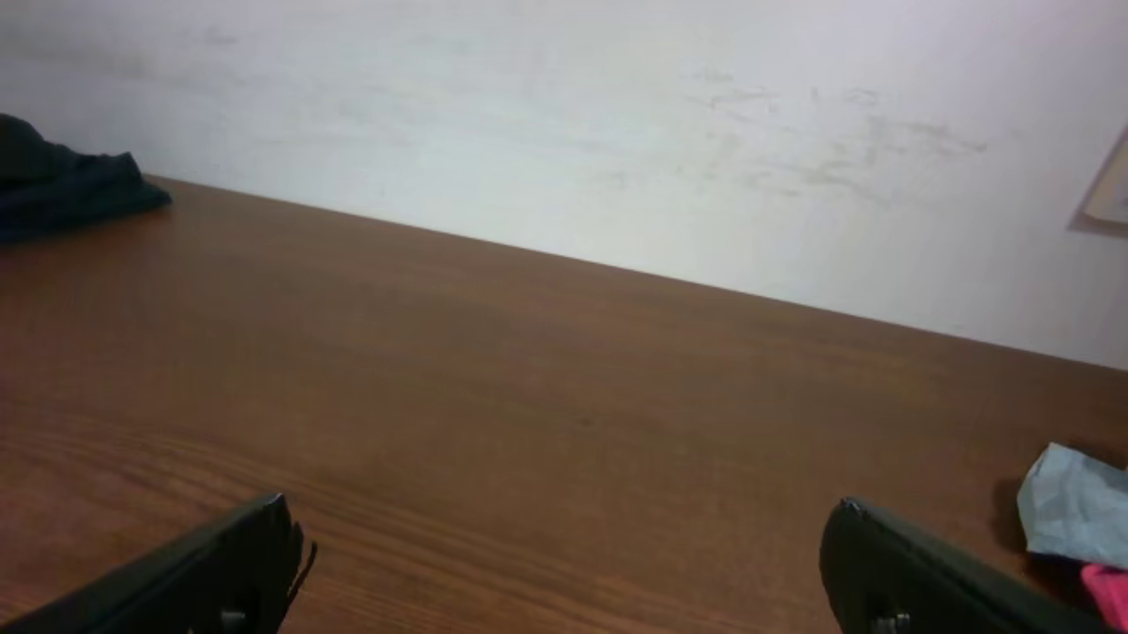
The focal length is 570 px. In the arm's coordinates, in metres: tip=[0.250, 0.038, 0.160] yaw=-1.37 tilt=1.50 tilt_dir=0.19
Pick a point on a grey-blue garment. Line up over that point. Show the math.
Grey-blue garment: pixel (1077, 502)
Where the gripper would land: below the picture
Gap right in the picture ≈ 0.321 m
Gap up in the picture ≈ 0.175 m
Picture right, in the arm's axes = (cos(yaw), sin(yaw)) = (cos(-1.37), sin(-1.37)) = (0.199, -0.980)
Picture up, in the arm's axes = (-sin(yaw), cos(yaw)) = (0.980, 0.199)
Move = gap right × picture right + gap up × picture up = 0.321 × (0.199, -0.980) + 0.175 × (0.980, 0.199) = (0.235, -0.280) m
Goal = tip + move = (0.250, 0.038) + (0.235, -0.280) = (0.485, -0.242) m
Distance to move = √(0.235² + (-0.280)²) = 0.366 m
Lined up before moving (within 0.02 m)? 0.366 ≥ 0.02, so no
